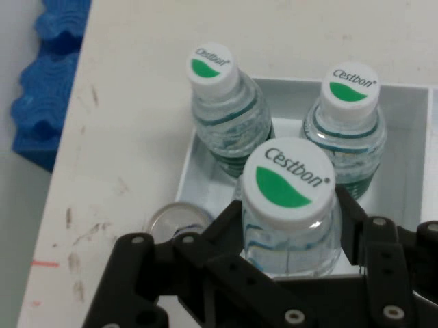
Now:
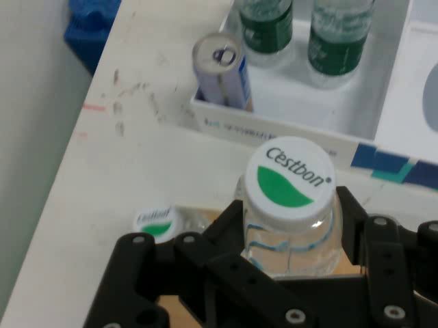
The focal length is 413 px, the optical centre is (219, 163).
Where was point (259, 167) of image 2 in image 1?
moved
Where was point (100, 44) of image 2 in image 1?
[55, 153]
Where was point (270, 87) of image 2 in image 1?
hidden
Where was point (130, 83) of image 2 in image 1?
[86, 225]
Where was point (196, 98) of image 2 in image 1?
hidden
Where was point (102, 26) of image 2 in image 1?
[54, 133]
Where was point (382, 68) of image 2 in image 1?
[401, 173]
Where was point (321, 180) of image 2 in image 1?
moved
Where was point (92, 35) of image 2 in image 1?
[45, 145]
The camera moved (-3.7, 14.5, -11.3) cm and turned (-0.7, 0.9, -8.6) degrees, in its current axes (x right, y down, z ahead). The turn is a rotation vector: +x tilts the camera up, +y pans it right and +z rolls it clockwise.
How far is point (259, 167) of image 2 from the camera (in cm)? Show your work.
Same point in image 1: it moved, so can't triangulate
Depth by eye ≈ 16.3 cm
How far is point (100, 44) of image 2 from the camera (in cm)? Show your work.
Same point in image 1: (55, 153)
Lens distortion: small
With the camera's turn undone = (55, 153) rotated by (0.7, -0.9, 8.6) degrees = (51, 123)
Shift in y = 123 - 44 = 79 px
Pixels from centre = 123 - 163 = -40 px
Depth = (focal length * move down - pixels from centre * move ahead) / shift = (413 * 14.5 - (-40) * (-11.3)) / 79 = (5988.5 - 452) / 79 = 5536.5 / 79 = 70.1 cm
